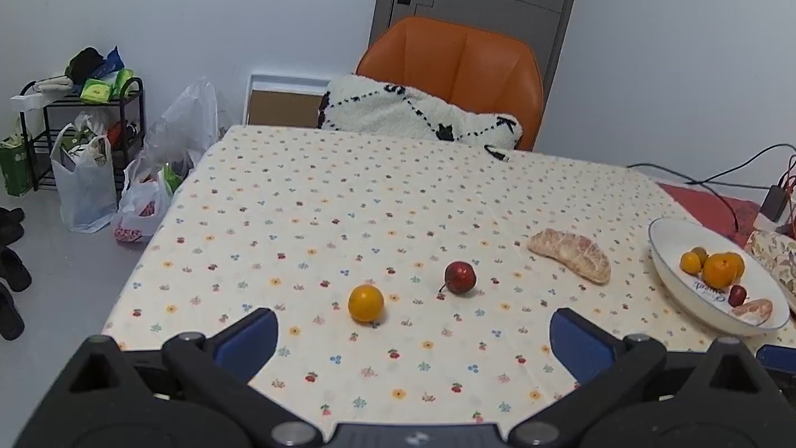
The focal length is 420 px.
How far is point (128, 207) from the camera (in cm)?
127.0
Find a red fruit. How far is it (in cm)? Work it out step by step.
Pixel: (460, 277)
Endpoints: (455, 295), (464, 262)
Apparent size = √((464 − 455)² + (295 − 262)²) = 34 px
Real size ≈ 2.7 cm
Distance from the camera = focal length × real size ÷ apparent size = 420 × 2.7 ÷ 34 = 33.4 cm
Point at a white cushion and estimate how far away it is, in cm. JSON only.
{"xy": [421, 116], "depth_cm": 95.3}
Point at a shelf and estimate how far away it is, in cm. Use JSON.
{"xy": [87, 103], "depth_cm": 128.8}
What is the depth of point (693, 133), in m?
1.08
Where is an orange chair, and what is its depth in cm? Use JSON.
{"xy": [455, 74], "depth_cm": 105.8}
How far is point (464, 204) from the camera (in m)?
0.47
